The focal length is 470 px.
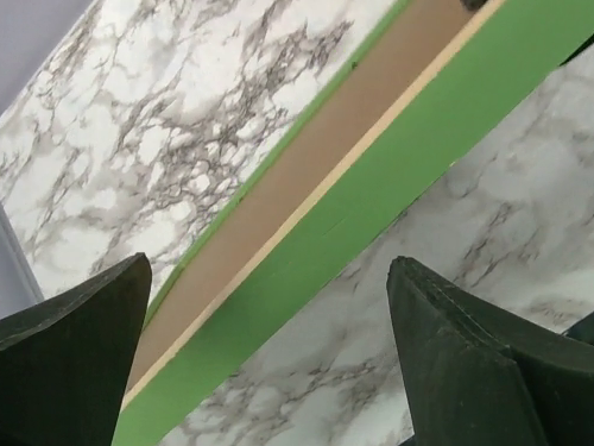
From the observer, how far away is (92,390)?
0.10 m

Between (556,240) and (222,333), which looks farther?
(556,240)

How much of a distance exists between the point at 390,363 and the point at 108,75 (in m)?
0.54

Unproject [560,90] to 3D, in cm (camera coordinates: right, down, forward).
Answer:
(24.6, -12.4, 43.1)

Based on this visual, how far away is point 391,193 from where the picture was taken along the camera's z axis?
4.91 inches

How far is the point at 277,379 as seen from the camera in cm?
50.7

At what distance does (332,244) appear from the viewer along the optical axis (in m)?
0.13

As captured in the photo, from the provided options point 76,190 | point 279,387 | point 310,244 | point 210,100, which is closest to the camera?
point 310,244

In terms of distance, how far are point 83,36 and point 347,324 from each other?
0.57 meters

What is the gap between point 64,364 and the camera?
0.09 metres

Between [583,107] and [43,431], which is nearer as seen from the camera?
[43,431]

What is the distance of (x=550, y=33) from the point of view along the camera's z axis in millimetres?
103

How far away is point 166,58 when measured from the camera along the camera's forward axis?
2.011ft

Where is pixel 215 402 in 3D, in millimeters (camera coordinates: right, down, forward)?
(-93, 203, 531)

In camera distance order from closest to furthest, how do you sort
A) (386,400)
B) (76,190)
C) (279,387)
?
(386,400)
(279,387)
(76,190)

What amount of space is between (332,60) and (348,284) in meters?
0.25

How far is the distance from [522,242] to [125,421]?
37.8cm

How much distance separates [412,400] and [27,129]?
754 mm

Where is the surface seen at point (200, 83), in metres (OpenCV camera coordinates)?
(-0.124, -0.178, 0.588)

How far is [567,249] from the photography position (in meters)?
0.42

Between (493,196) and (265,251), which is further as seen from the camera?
(493,196)

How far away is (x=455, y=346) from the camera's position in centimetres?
9.3

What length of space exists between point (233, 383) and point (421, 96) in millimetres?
474
